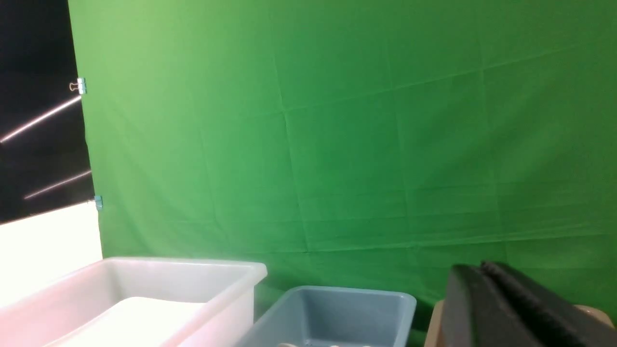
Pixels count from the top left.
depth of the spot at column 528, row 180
63 cm from the camera.
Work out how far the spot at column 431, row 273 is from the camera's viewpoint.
It's about 70 cm away.
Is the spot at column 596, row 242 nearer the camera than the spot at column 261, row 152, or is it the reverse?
the spot at column 596, row 242
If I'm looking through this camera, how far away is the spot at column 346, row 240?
It's about 75 cm away.
